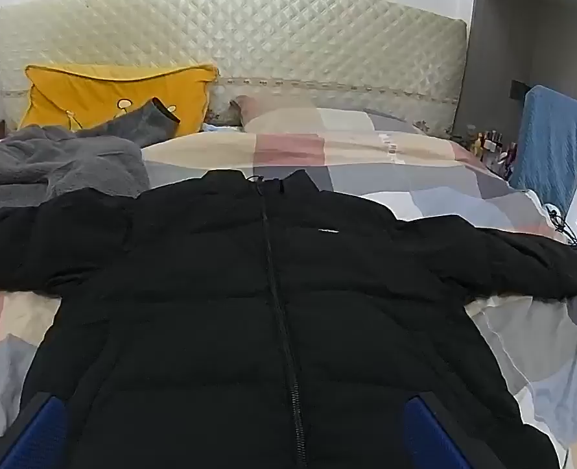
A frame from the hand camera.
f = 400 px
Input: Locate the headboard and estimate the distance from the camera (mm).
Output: (238, 47), 1234 millimeters
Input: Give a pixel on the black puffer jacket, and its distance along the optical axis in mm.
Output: (238, 345), 402 millimeters
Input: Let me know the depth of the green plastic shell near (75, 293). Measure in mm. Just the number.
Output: No green plastic shell visible
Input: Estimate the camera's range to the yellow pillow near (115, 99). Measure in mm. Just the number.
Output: 1115
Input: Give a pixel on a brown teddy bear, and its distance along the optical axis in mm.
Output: Not in the image
